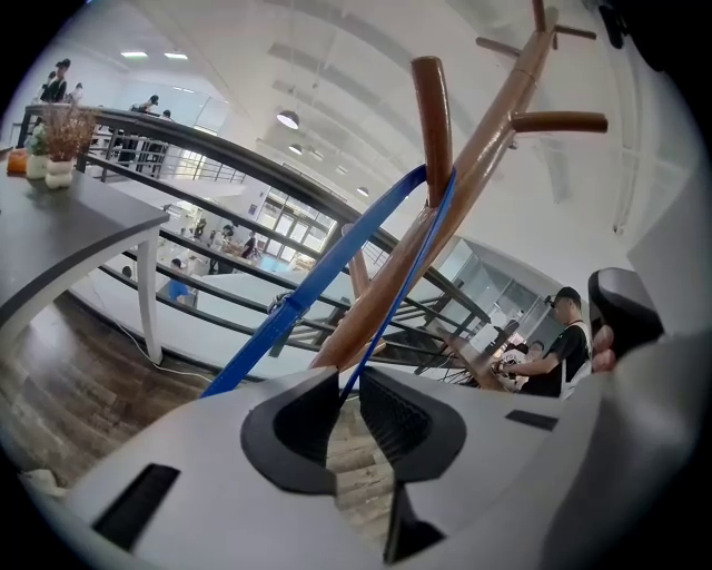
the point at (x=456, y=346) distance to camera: 101.5 cm.
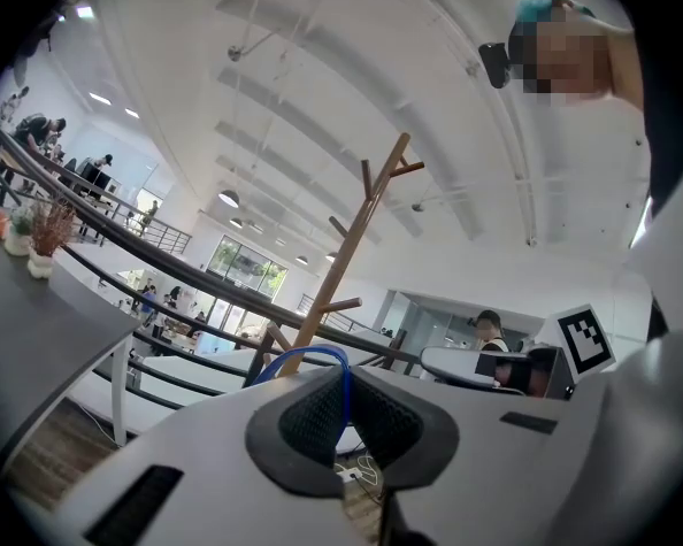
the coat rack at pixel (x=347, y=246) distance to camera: 37.3 cm.
